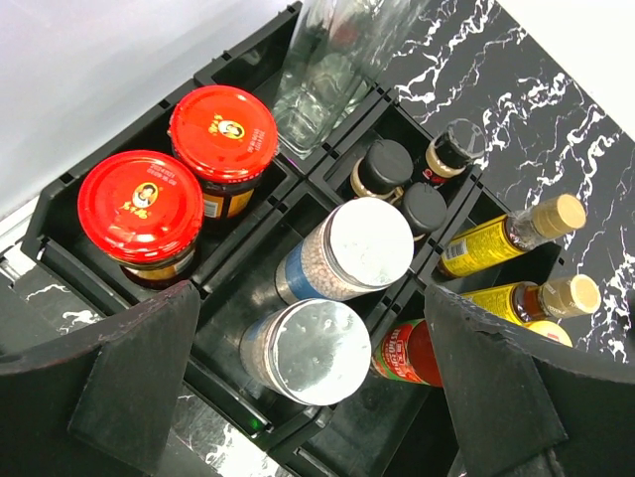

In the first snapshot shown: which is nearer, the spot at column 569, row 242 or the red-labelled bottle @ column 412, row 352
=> red-labelled bottle @ column 412, row 352
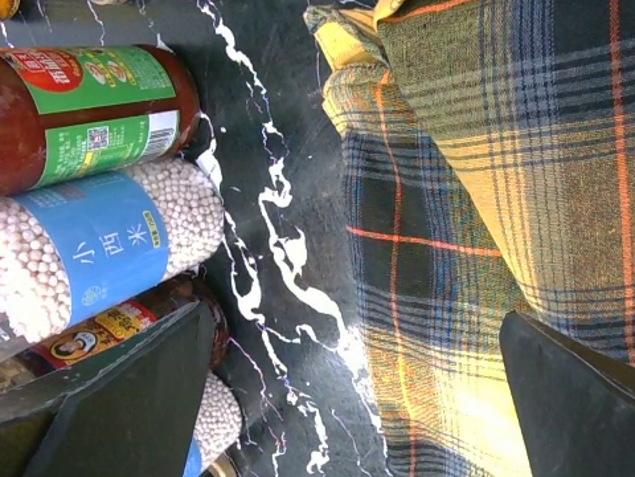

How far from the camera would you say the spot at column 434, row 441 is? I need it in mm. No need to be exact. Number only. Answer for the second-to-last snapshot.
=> 331
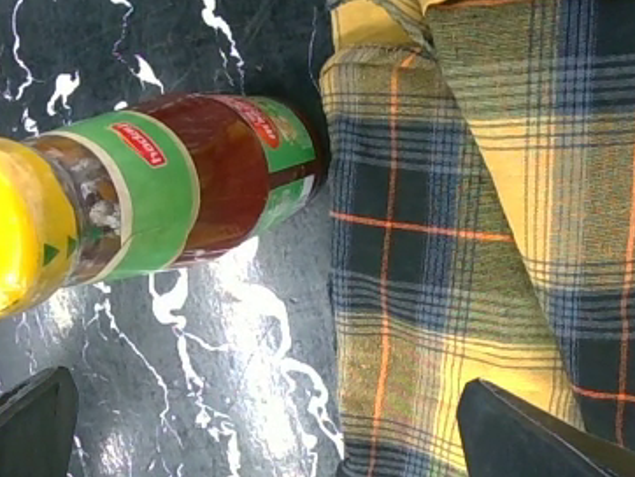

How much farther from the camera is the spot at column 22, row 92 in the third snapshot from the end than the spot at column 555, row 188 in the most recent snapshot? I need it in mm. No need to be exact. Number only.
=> 39
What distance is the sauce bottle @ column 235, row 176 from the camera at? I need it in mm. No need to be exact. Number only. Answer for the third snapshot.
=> 192
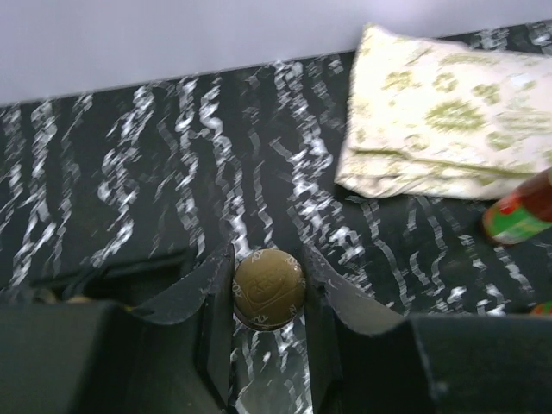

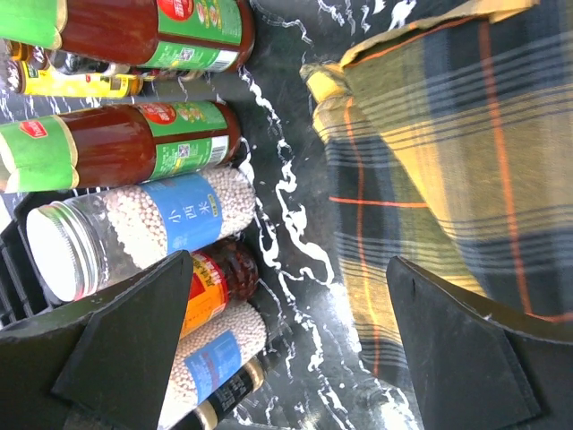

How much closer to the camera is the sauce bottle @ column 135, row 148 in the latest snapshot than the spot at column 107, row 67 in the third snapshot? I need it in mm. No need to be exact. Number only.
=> 94
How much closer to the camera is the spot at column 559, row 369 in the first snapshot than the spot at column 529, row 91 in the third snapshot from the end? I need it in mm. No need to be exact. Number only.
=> 158
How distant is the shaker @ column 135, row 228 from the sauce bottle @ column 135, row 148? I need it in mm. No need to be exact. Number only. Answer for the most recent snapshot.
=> 50
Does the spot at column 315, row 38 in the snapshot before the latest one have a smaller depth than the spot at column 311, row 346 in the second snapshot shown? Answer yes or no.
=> no
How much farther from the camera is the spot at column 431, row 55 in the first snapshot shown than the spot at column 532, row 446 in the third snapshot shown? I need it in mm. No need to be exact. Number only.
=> 400
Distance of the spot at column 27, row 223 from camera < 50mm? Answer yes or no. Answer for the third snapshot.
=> no
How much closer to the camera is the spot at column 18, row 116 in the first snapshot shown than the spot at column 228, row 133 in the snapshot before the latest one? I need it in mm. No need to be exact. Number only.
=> 223
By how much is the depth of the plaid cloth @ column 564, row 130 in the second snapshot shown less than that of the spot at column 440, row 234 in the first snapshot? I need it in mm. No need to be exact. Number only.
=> 206
